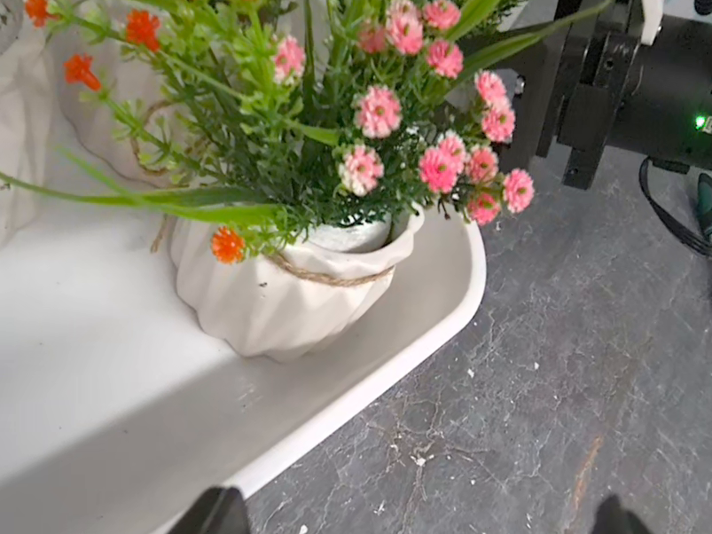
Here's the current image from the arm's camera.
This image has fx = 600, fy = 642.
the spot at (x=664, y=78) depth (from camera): 243 millimeters
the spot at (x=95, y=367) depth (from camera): 249 millimeters
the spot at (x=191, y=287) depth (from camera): 258 millimeters
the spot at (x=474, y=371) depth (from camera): 348 millimeters
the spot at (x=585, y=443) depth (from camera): 366 millimeters
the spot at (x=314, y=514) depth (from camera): 268 millimeters
